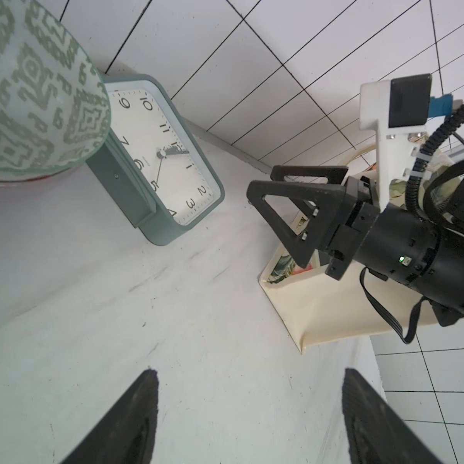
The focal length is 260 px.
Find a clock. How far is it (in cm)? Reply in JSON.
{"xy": [150, 166], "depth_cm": 24.5}
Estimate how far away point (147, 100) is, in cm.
26.5
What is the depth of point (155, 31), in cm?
27.2
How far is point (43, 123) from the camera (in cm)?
17.5
